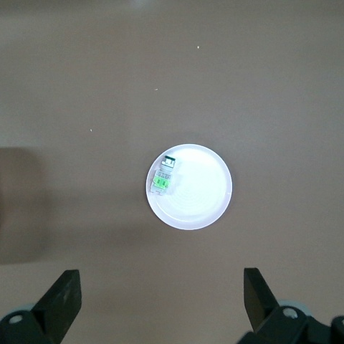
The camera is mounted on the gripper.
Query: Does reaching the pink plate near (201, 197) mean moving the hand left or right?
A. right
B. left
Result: A. right
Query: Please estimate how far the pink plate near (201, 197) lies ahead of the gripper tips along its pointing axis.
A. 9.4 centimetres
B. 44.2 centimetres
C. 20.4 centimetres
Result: B. 44.2 centimetres
